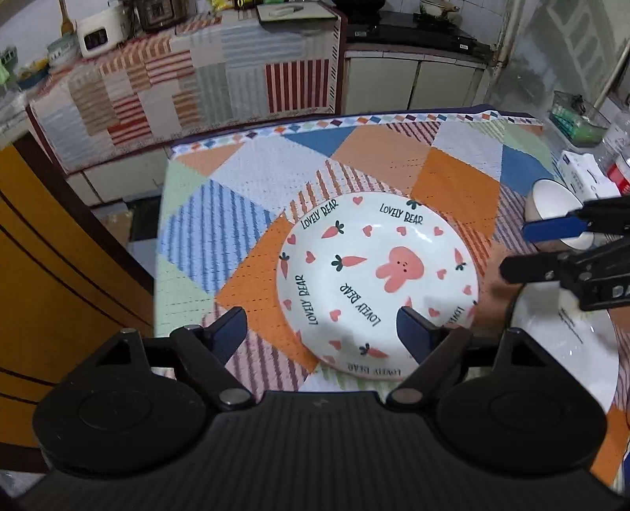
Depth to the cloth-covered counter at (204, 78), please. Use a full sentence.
The camera is separated from the cloth-covered counter at (204, 78) by 94.0 centimetres.
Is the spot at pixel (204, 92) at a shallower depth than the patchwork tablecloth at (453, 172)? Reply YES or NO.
NO
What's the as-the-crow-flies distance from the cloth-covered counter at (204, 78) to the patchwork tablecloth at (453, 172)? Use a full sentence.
The Euclidean distance from the cloth-covered counter at (204, 78) to the patchwork tablecloth at (453, 172) measures 98.6 centimetres.
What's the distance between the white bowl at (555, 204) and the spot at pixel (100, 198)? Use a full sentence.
The distance from the white bowl at (555, 204) to the spot at pixel (100, 198) is 173.9 centimetres.
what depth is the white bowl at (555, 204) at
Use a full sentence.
Relative to the camera, the white bowl at (555, 204) sits at a depth of 32.3 centimetres.
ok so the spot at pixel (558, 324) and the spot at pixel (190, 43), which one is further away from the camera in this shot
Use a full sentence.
Given the spot at pixel (558, 324) and the spot at pixel (190, 43), the farther one from the lens is the spot at pixel (190, 43).
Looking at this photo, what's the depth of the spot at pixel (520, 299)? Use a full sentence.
The camera is separated from the spot at pixel (520, 299) by 23.6 centimetres.
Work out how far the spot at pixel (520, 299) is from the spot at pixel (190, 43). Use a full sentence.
Measured in 3D, the distance from the spot at pixel (520, 299) to the spot at pixel (190, 43) is 116.0 centimetres.
